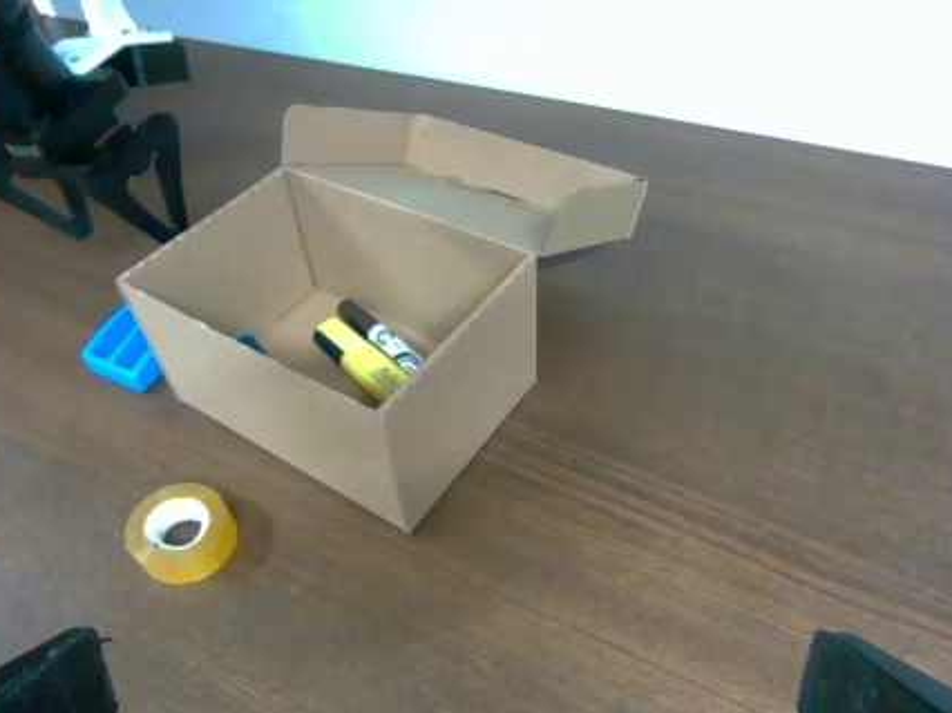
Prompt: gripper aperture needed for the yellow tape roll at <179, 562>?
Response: About 5.3 centimetres.

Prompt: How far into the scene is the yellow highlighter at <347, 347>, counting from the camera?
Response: About 47.8 centimetres.

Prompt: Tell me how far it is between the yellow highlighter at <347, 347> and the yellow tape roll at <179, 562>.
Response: About 17.0 centimetres.

